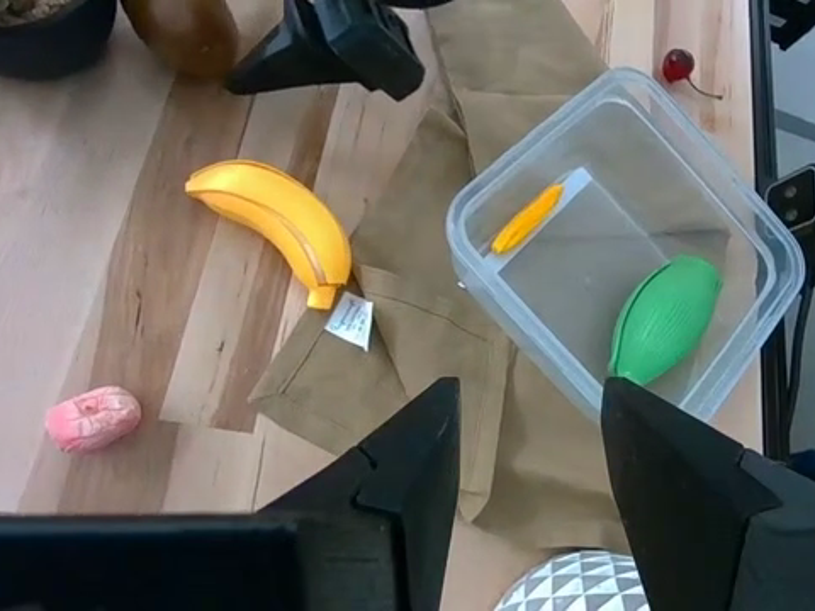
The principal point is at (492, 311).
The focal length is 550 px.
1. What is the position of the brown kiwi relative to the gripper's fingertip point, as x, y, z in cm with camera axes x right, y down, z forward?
(-16.8, -16.5, 17.5)
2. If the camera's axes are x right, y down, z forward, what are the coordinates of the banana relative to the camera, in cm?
(-12.3, -6.0, 28.1)
